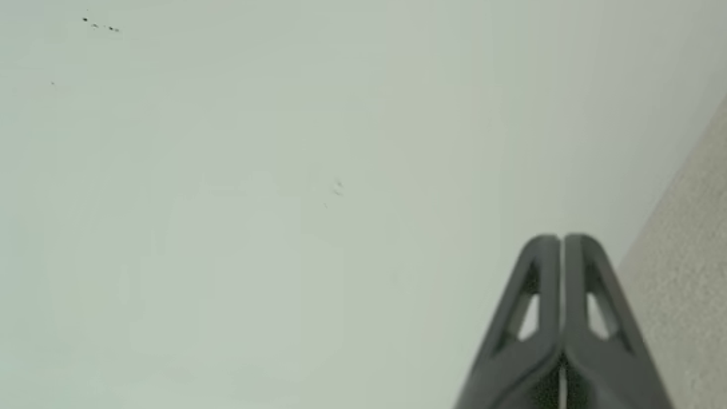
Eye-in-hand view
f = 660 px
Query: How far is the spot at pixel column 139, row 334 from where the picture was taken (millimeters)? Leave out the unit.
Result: 850
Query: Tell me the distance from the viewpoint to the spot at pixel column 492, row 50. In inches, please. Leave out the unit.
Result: 23.6
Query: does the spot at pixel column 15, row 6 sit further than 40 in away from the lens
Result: no
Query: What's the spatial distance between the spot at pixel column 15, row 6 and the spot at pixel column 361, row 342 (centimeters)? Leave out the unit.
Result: 46.0
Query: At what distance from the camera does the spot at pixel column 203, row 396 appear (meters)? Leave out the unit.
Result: 0.891
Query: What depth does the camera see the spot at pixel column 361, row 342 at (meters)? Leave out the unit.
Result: 0.795
